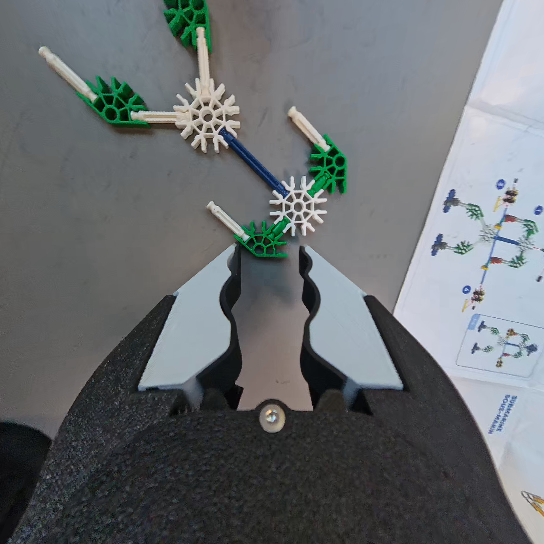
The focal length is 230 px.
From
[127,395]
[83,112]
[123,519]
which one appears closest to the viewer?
[123,519]

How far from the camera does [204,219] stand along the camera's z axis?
15.1 cm

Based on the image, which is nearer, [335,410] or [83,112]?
[335,410]

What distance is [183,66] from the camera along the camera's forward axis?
133mm

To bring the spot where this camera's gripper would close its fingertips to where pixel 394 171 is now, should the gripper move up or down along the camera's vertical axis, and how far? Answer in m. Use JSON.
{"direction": "up", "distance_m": 0.054}

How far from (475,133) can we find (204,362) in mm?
214

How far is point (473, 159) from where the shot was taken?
15.6cm

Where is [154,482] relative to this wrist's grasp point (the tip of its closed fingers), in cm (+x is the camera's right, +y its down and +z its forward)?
(-2.2, 5.4, -11.0)

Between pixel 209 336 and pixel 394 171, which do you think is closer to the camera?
pixel 209 336

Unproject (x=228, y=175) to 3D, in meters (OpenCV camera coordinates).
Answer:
(-0.028, -0.062, 0.147)

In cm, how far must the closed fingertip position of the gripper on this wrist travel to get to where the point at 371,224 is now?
7.3

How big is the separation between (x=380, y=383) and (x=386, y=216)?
0.129m

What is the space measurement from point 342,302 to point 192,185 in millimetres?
118

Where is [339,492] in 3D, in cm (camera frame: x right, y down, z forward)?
(1.2, 4.0, 4.1)

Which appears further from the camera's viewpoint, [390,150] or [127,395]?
[390,150]

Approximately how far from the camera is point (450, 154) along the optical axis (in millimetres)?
154

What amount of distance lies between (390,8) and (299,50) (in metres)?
0.058

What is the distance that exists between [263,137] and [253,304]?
111mm

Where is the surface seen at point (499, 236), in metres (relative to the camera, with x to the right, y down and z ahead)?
(0.168, -0.026, 0.169)

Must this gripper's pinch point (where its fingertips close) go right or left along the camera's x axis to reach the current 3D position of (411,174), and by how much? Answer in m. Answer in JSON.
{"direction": "right", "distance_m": 0.095}

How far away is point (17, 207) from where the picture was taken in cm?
14.0

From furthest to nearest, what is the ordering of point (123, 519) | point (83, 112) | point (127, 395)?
point (83, 112) > point (127, 395) > point (123, 519)

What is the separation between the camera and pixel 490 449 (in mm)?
206

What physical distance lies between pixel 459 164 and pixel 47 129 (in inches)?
10.28

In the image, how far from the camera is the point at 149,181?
144 millimetres

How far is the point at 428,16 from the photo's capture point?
13.7cm

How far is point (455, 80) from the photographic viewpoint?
0.476ft
